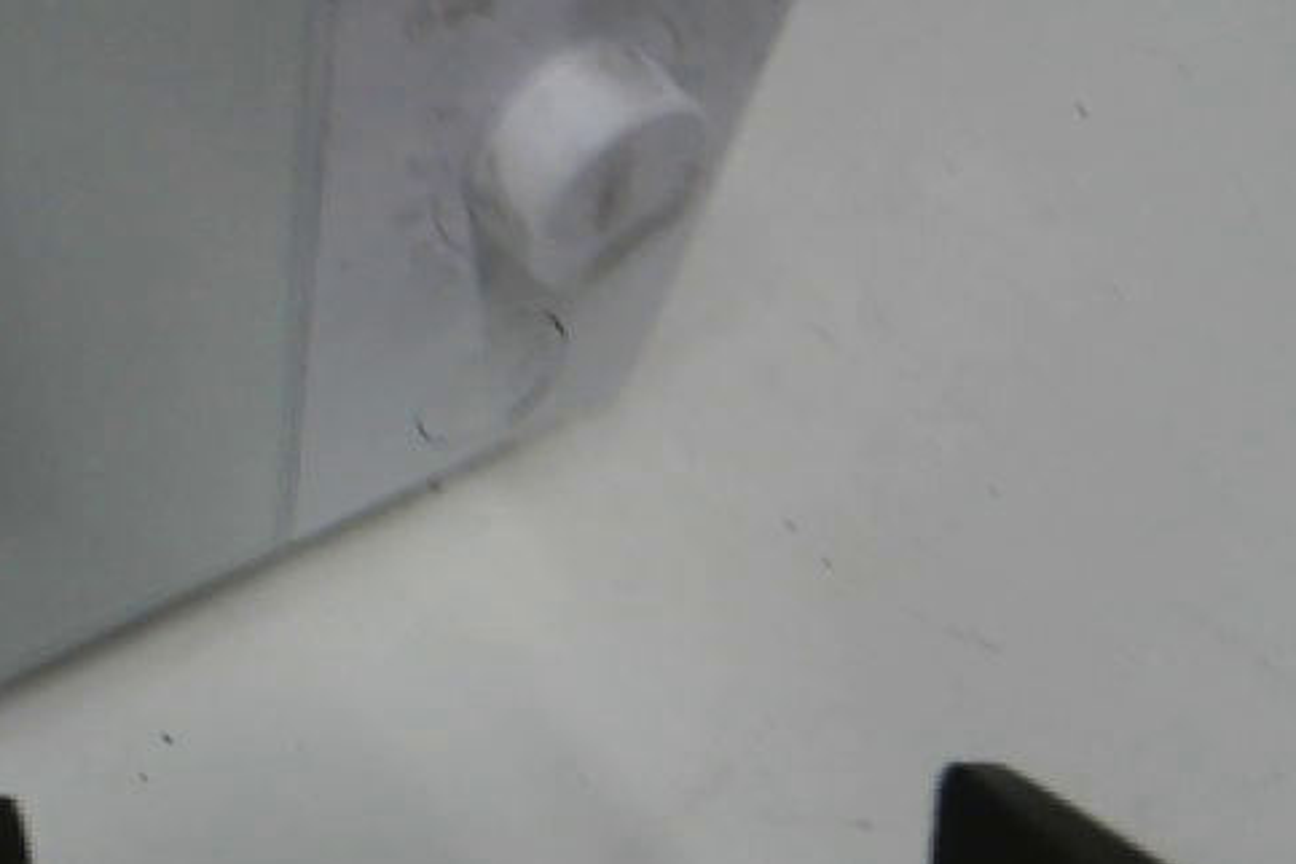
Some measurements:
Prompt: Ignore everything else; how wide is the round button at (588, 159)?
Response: around 3.9 cm

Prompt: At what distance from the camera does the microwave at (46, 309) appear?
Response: around 18.6 cm

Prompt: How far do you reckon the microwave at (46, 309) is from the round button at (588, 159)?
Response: around 8.7 cm

